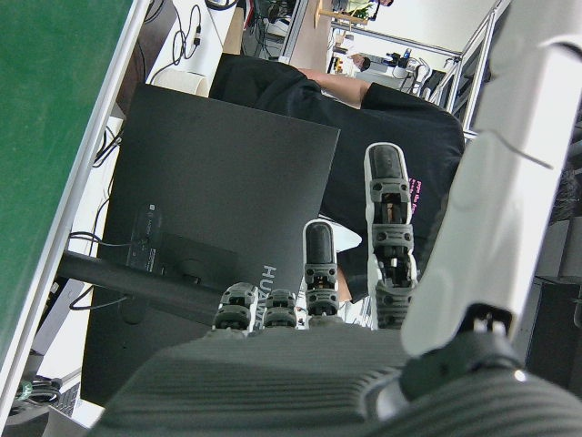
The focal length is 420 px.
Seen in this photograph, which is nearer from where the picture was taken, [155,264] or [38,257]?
[38,257]

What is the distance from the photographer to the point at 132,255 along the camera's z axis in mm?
649

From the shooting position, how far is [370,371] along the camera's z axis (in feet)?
0.25

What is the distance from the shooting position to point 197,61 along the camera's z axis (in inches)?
42.52

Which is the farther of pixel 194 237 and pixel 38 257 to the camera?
pixel 194 237

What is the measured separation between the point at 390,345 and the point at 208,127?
22.57 inches

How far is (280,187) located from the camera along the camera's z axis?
1.994 feet

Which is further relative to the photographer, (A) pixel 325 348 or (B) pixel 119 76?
(B) pixel 119 76

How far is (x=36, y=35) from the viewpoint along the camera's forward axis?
18.9cm

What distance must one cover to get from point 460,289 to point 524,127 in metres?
0.03

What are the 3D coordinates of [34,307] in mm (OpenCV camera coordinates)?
(-149, 50, 242)

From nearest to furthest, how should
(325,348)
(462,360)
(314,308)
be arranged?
(462,360)
(325,348)
(314,308)

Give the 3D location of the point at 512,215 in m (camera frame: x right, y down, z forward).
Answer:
(0.037, -0.001, 0.070)

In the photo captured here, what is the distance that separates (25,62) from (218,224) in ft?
1.45

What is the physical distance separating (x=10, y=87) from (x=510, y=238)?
0.20m

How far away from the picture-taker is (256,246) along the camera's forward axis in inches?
24.36

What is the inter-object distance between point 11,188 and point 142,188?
448mm

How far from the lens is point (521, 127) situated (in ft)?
0.24

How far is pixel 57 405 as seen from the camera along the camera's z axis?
2.548ft

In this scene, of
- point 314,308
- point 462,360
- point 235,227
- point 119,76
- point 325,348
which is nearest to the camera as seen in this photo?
point 462,360

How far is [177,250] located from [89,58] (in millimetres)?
433

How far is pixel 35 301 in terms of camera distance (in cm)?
24.3

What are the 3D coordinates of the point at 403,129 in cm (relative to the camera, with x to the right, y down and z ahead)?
(30.2, -25.0, 115.2)
